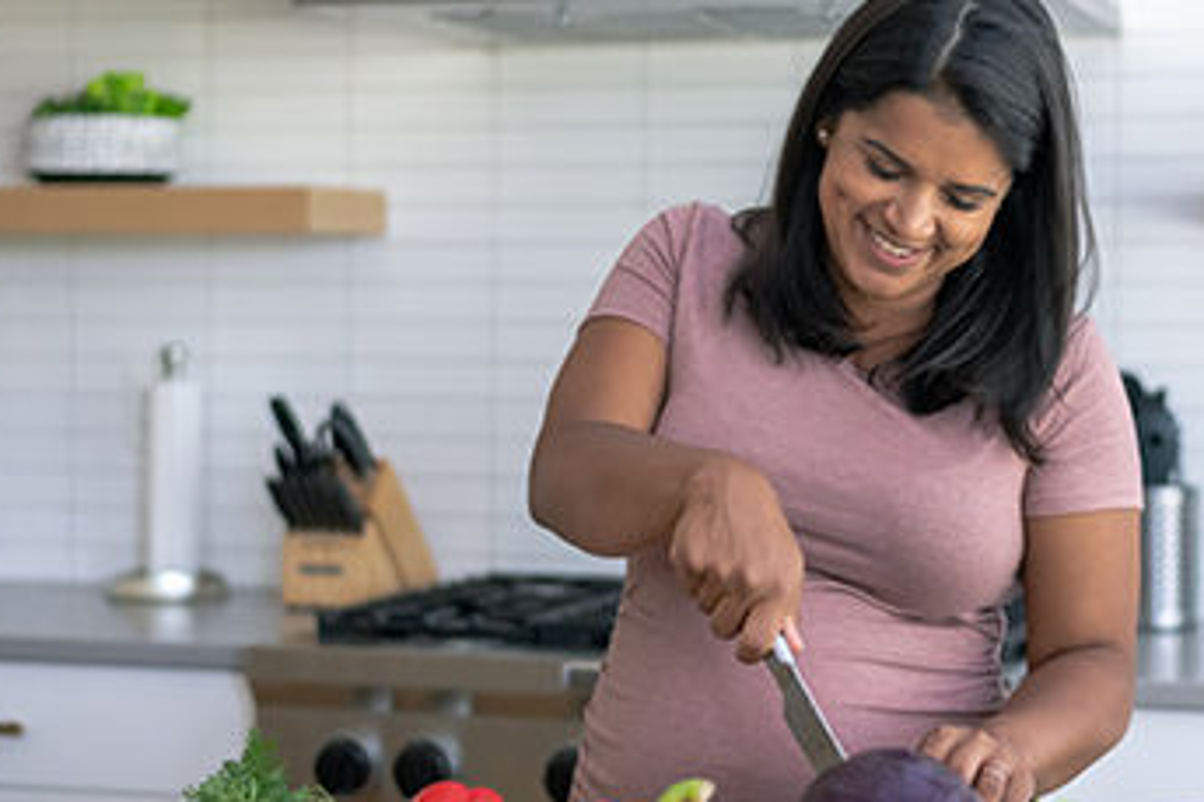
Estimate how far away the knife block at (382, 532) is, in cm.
342.8
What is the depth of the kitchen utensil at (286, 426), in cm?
342.8
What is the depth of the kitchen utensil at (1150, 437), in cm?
323.2
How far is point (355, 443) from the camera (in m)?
3.447
